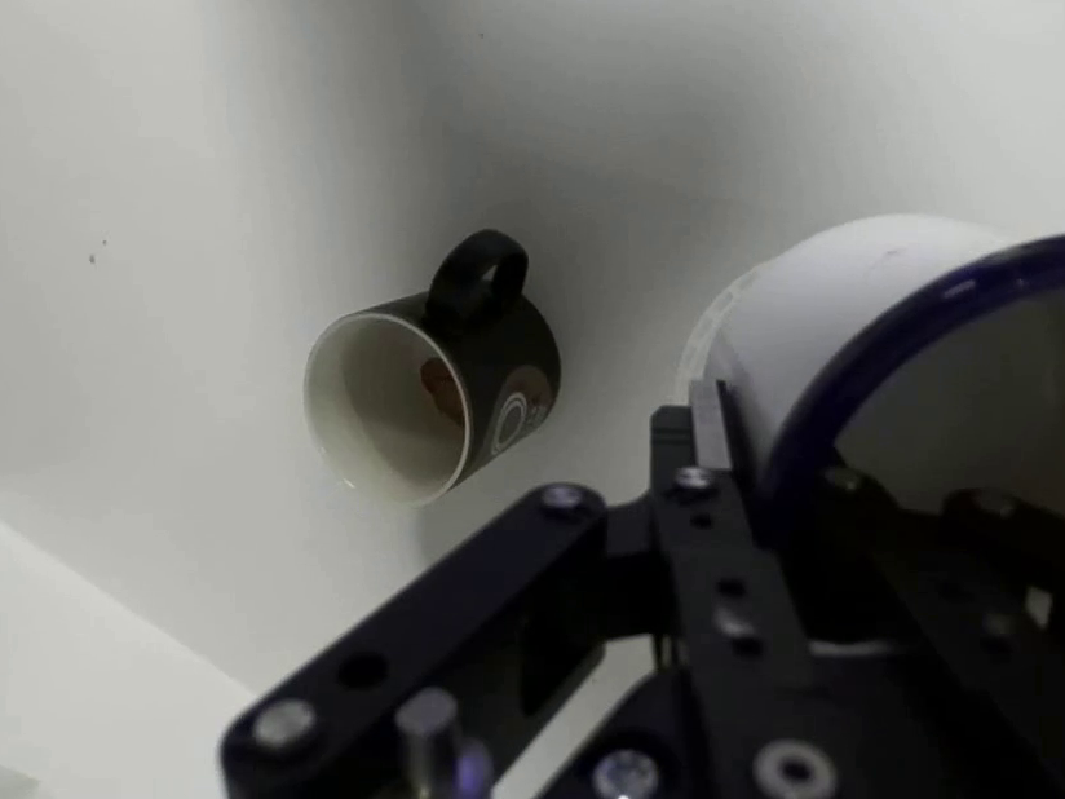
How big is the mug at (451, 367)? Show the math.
Actual span ≈ 12.2 cm
Edges: (319, 451), (539, 313)
Span in pixels = sqrt((539 - 319)^2 + (451 - 313)^2) = 260 px
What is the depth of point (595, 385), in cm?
43.8
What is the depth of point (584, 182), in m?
0.417
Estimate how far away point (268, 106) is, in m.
0.492
